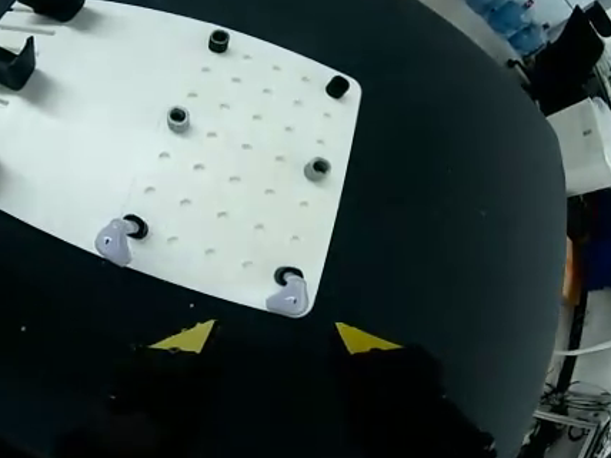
* **farther of the spot at pixel (508, 331) and the spot at pixel (162, 261):** the spot at pixel (508, 331)
* **the spot at pixel (349, 161) depth value:** 18.8 cm
* **far object the spot at pixel (468, 238) vs the spot at pixel (254, 17):** the spot at pixel (468, 238)
* **camera-to-spot at pixel (458, 223) distance:** 21.9 cm
* **the spot at pixel (364, 59) camera range:** 20.7 cm
* **the spot at pixel (349, 161) ↔ the spot at pixel (254, 17) distance:** 12.9 cm
